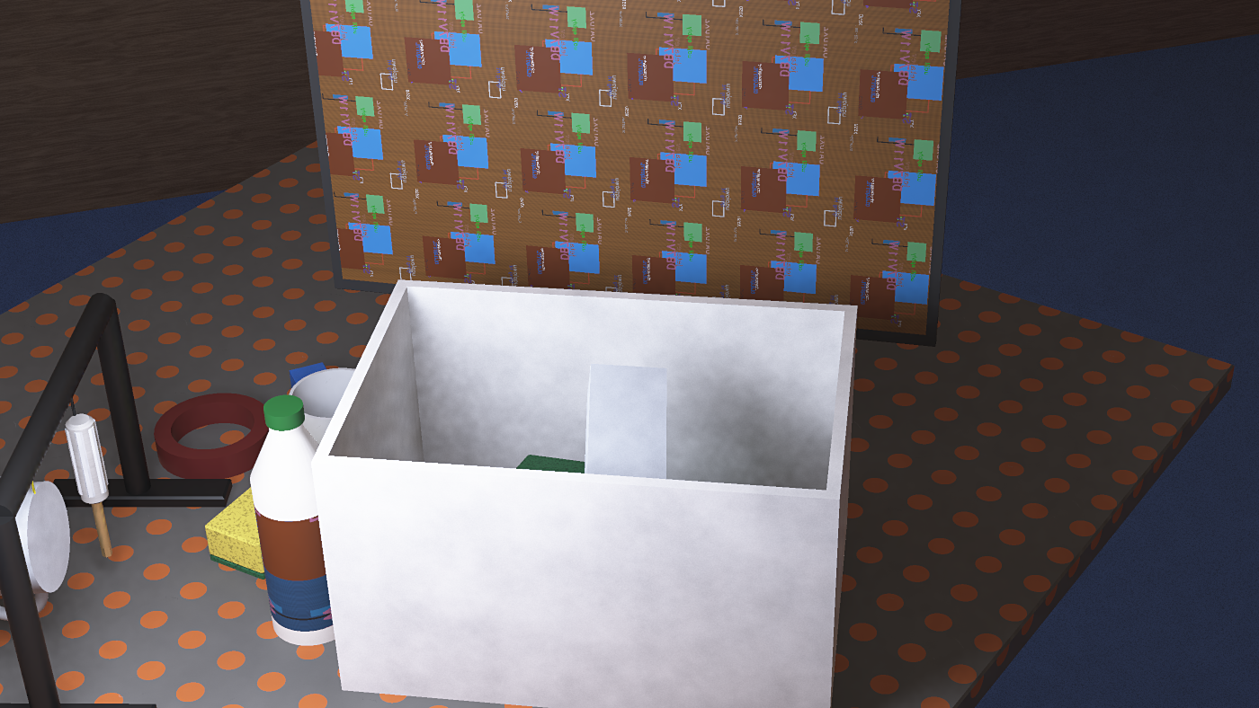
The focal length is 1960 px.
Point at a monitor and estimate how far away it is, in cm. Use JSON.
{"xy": [642, 147], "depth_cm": 164.7}
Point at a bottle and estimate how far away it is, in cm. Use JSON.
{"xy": [291, 526], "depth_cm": 151.3}
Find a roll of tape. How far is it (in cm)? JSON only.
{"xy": [206, 415], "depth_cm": 183.8}
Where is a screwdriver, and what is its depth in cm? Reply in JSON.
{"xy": [89, 471], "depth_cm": 157.6}
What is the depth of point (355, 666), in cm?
151.7
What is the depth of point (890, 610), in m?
1.599
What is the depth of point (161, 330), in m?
1.988
